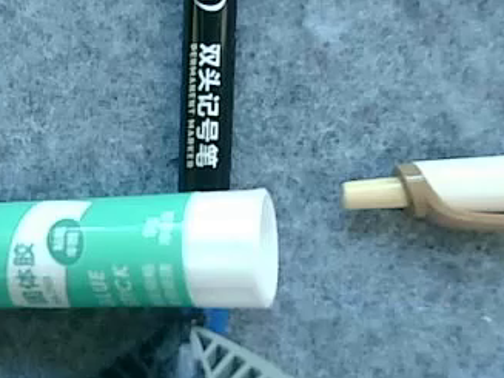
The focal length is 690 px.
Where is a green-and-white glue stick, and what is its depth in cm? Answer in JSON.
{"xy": [201, 249], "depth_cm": 11.3}
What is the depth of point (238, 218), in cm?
11.3
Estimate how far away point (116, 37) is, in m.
0.15
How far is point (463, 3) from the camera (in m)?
0.14
